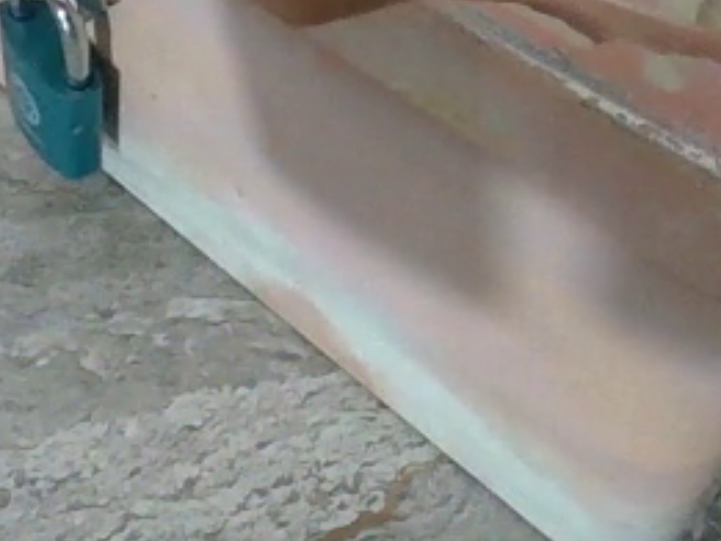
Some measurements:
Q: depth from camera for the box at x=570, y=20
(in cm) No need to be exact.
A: 12 centimeters.
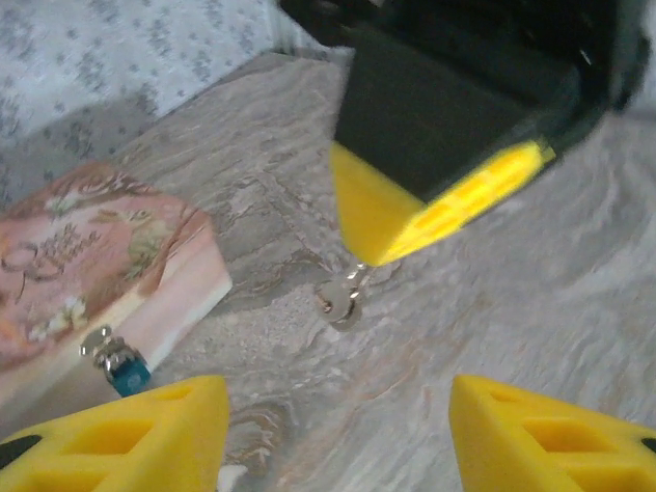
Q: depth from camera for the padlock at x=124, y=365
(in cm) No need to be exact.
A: 29 centimeters.
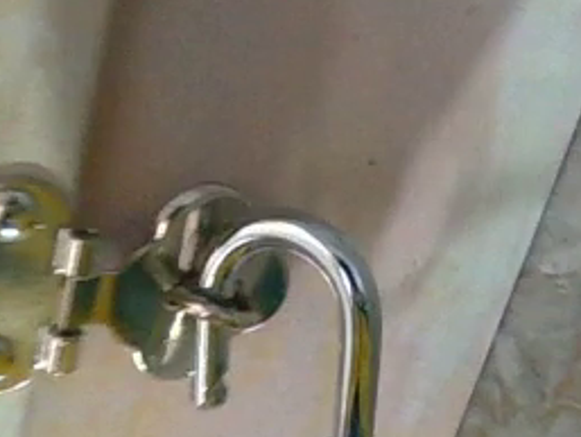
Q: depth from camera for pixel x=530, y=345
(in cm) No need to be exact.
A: 13 centimeters.
